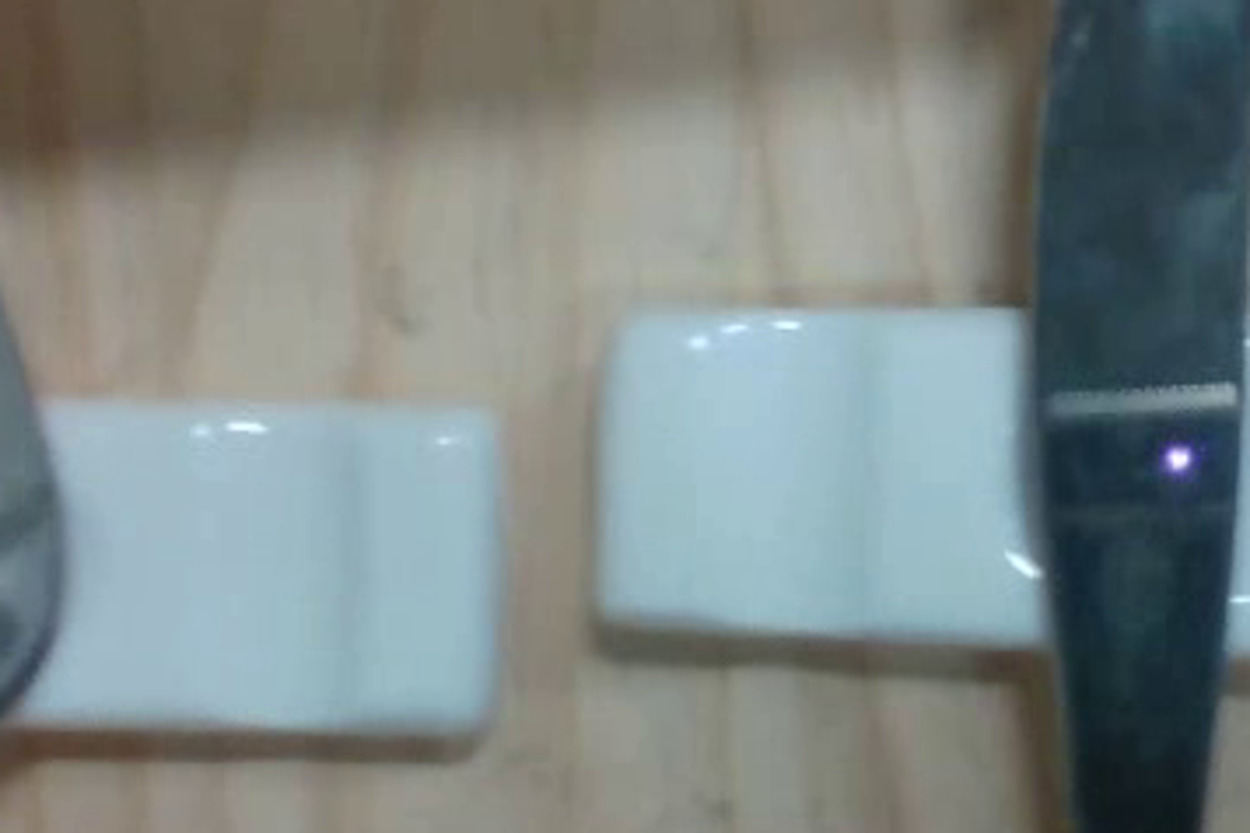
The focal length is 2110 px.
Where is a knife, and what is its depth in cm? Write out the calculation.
Pixel: (1139, 477)
Endpoints: (1045, 580), (1230, 587)
Size in pixels = √((1230 - 1045)² + (587 - 580)²) = 185 px
Actual size ≈ 1.8 cm
Depth = focal length × actual size / size in pixels = 2110 × 1.8 / 185 = 20.5 cm
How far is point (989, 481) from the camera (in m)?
0.218
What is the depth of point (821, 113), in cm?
22.5
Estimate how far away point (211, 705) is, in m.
0.226
